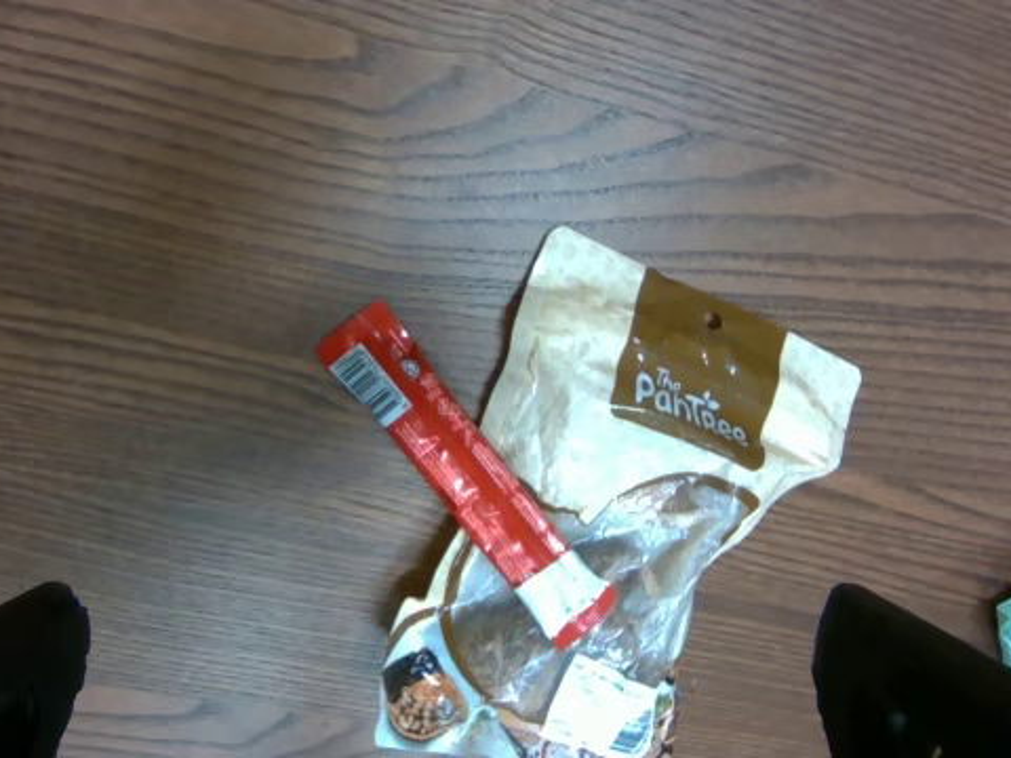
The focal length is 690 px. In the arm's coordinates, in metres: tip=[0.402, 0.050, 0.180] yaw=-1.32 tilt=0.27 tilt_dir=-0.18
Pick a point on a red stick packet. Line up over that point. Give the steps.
Red stick packet: pixel (369, 354)
Spot straight below the gripper: (386, 371)
Error right in the picture: about -0.007 m
Error up in the picture: about 0.007 m
Picture right, in the arm's axes = (cos(yaw), sin(yaw)) = (cos(-1.32), sin(-1.32)) = (0.248, -0.969)
Picture up, in the arm's axes = (-sin(yaw), cos(yaw)) = (0.969, 0.248)
Move = error right * picture right + error up * picture up = -0.007 * (0.248, -0.969) + 0.007 * (0.969, 0.248) = (0.005, 0.009) m
Goal = tip + move = (0.402, 0.050) + (0.005, 0.009) = (0.407, 0.059) m
Length of the move = sqrt(0.005^2 + 0.009^2) = 0.010 m
Lined up already (within 0.02 m)? 0.010 < 0.02, so yes
